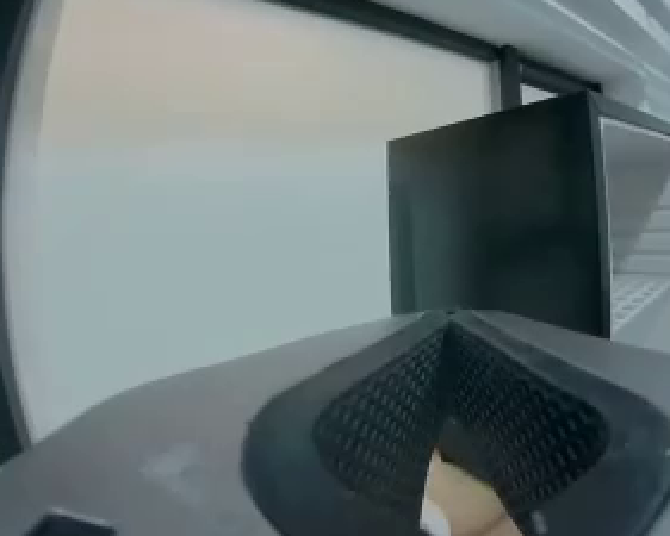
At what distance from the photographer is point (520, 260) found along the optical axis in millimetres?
339

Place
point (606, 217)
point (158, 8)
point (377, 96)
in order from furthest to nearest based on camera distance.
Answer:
point (377, 96), point (158, 8), point (606, 217)

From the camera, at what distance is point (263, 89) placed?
0.914 metres

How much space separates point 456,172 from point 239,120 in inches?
27.40

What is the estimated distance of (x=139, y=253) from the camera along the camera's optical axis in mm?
876

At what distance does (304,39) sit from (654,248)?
1.033 meters

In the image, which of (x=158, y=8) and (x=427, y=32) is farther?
(x=427, y=32)

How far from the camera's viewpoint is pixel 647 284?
467 mm

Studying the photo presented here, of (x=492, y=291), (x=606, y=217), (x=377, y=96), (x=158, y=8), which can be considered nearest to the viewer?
(x=606, y=217)

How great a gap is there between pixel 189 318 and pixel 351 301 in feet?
1.434

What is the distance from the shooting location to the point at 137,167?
839 millimetres

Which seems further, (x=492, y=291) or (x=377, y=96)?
(x=377, y=96)

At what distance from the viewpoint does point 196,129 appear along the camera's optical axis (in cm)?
87.2

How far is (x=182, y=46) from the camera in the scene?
81.4 centimetres

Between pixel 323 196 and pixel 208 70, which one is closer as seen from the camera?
pixel 208 70

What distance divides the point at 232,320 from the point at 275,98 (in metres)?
0.589

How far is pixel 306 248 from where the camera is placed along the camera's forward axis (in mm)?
1034

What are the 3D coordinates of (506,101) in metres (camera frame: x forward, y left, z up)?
(1.248, -0.693, 0.661)

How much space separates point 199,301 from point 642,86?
7.637 ft

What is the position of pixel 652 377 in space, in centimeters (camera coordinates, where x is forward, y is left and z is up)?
(6.3, -6.5, -3.0)

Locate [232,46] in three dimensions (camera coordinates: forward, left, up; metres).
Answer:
(0.858, 0.307, 0.560)

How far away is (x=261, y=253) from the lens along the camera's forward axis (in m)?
0.987

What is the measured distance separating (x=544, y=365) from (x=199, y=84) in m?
0.992
